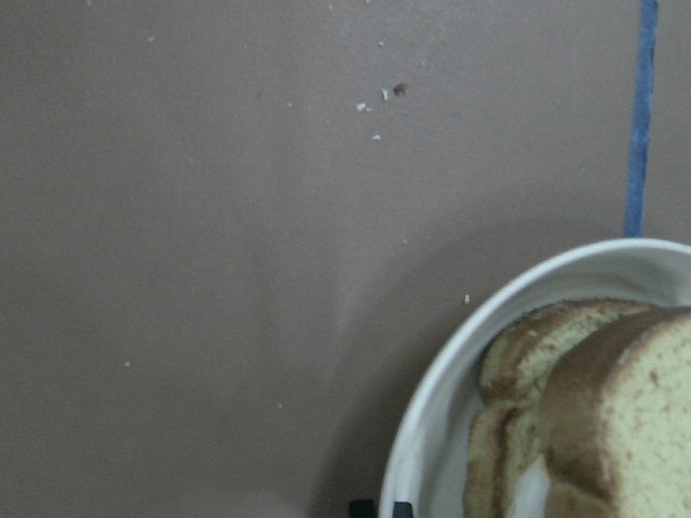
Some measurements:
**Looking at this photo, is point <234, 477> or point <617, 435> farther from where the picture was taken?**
point <234, 477>

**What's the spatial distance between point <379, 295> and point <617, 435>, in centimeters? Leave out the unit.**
7.8

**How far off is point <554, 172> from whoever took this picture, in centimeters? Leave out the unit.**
19.4

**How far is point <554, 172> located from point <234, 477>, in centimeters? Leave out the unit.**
15.7

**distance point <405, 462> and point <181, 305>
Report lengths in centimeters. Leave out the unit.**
8.5

